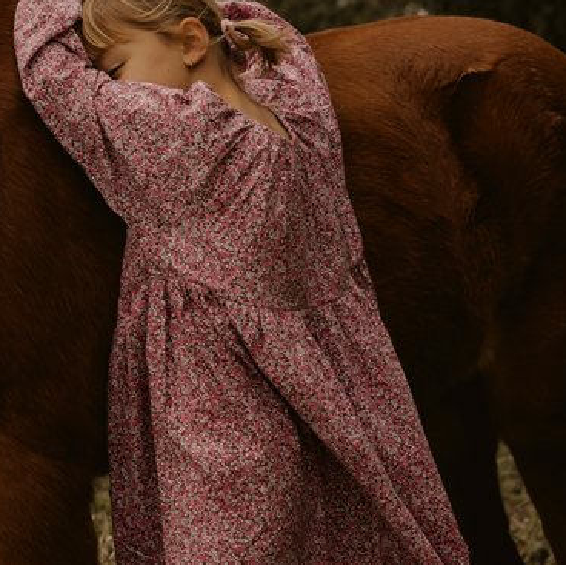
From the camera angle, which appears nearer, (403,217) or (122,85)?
(122,85)

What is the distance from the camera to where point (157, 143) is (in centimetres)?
173

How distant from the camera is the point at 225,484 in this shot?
5.58ft

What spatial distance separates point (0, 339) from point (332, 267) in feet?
1.99

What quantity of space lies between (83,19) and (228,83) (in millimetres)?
275

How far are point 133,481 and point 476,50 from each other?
1.31 m

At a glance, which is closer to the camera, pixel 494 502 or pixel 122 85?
pixel 122 85

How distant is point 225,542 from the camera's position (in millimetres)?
1692

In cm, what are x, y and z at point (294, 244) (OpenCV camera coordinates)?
(2, -6, 185)

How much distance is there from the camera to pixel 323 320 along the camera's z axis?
1905mm

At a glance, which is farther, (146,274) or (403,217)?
(403,217)

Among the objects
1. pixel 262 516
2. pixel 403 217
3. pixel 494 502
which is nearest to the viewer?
pixel 262 516

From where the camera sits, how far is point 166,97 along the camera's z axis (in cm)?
176

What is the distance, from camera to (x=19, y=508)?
5.54ft

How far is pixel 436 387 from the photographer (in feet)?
7.73

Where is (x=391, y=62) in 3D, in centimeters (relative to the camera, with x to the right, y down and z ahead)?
(24, -48, 243)

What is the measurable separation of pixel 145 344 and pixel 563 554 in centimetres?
131

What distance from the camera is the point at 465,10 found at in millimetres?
13698

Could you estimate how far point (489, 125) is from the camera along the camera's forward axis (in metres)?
2.44

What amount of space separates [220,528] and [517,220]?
111 cm

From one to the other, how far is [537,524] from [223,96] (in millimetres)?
2596

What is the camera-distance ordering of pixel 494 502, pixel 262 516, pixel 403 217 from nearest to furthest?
pixel 262 516 → pixel 403 217 → pixel 494 502

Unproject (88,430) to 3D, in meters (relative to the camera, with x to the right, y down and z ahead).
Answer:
(-0.33, 0.25, 1.80)
